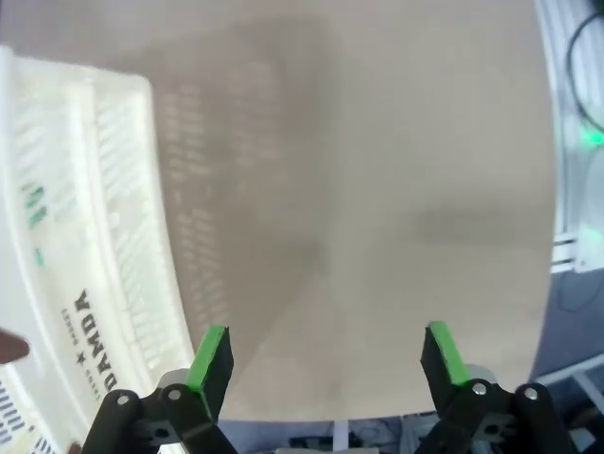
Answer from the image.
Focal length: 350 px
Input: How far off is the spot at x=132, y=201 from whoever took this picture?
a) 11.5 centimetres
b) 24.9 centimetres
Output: b
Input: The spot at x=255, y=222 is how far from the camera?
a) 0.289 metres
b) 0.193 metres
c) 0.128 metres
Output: a
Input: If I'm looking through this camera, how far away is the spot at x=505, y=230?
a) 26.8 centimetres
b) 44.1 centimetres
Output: a
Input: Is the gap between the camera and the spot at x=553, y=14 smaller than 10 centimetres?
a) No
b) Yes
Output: a
